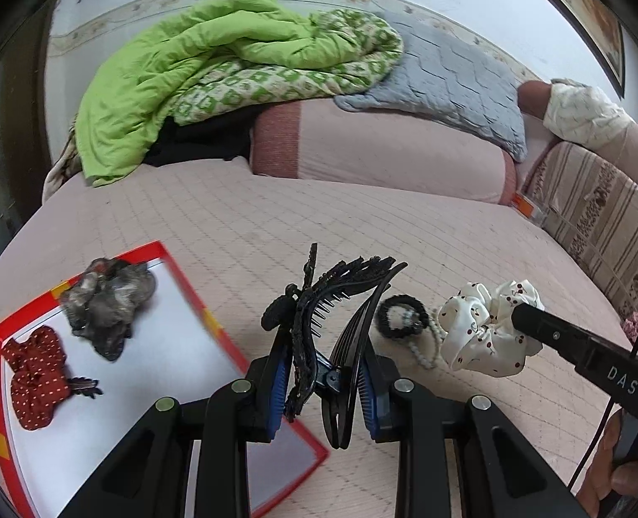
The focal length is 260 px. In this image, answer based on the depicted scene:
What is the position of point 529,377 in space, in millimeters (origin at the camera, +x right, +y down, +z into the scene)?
(240, 132, 196)

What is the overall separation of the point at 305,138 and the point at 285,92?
116mm

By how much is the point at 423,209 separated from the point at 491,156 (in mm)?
391

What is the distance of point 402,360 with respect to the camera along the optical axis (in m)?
0.214

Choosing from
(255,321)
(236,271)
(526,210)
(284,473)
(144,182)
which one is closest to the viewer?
(284,473)

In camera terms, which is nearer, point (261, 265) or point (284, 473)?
point (284, 473)

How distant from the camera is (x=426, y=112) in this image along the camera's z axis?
1.760ft

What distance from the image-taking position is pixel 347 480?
0.125 m

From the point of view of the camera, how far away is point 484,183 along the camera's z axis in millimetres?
619

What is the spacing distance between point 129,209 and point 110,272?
0.775ft

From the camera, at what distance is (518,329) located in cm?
13.0

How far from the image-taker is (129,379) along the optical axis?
0.144 metres

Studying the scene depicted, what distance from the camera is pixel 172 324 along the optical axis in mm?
196

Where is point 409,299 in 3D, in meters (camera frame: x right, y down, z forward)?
(0.097, 0.043, 0.261)

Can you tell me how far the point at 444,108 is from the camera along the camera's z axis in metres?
0.522

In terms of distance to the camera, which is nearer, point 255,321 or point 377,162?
point 255,321

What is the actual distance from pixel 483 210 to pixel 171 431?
725mm

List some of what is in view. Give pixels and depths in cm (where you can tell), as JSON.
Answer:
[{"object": "red dotted bow clip", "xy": [36, 376]}, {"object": "grey scrunchie", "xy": [107, 300], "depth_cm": 14.3}, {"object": "black hair tie", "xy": [402, 317]}, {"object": "grey pillow", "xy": [451, 83], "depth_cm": 50.9}, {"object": "striped cushion", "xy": [597, 217]}, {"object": "green quilt", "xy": [191, 75], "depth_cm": 43.5}]
